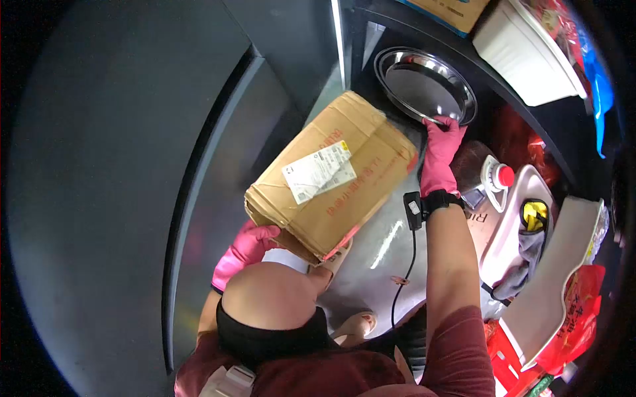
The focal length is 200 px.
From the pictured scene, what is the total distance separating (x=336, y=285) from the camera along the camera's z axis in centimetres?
62.9

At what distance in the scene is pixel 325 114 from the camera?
0.370 m

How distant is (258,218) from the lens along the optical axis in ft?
1.274

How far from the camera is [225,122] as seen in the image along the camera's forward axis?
0.240m

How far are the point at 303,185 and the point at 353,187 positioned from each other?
9.6 centimetres

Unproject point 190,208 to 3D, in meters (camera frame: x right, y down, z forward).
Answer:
(-0.182, 0.019, 0.251)

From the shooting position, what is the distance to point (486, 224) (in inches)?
13.62

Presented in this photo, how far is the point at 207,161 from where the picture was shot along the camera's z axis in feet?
0.803

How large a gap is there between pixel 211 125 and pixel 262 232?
21.5 cm

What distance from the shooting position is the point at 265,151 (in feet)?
1.234

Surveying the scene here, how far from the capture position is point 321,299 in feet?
2.092

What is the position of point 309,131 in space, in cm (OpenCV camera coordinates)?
(-1.4, -11.9, 37.0)

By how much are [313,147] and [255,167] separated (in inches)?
4.61

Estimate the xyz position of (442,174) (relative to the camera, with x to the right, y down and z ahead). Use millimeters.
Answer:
(224, -36, 316)

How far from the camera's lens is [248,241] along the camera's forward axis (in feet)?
1.158

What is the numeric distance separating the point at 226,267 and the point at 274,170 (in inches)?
8.32
